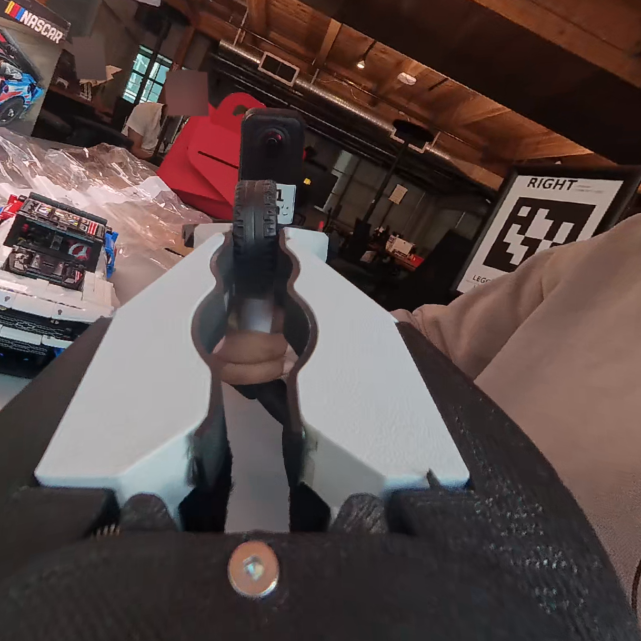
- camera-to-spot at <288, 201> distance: 30 centimeters
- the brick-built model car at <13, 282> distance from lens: 26 centimeters
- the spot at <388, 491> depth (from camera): 7 centimeters
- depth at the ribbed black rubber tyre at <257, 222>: 14 centimeters
